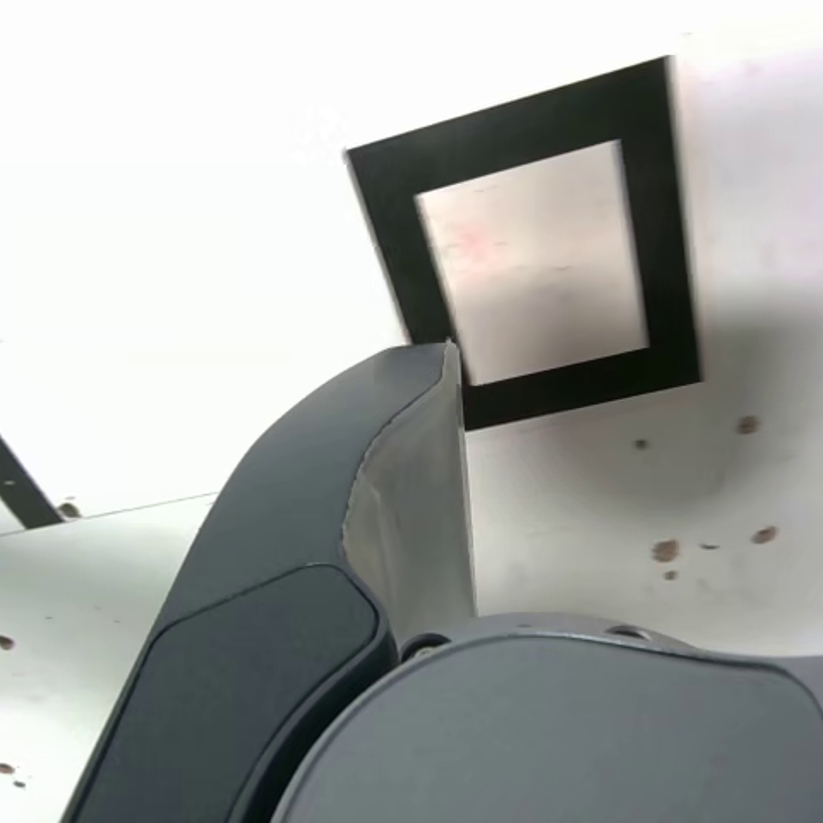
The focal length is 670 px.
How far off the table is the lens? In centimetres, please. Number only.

21.2

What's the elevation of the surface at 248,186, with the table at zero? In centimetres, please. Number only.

0.0

